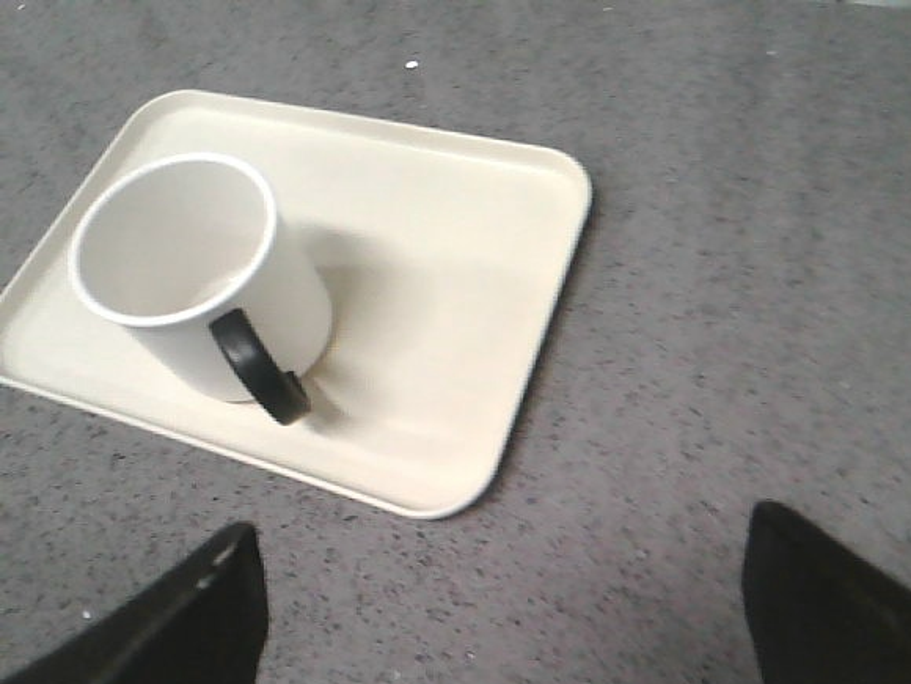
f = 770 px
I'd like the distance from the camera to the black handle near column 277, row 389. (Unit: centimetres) Around 32.7 cm.
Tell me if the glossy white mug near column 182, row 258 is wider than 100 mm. No.
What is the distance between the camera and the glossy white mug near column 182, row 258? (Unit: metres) Around 0.401 m.
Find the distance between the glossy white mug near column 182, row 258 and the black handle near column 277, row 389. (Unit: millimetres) Around 120 mm.
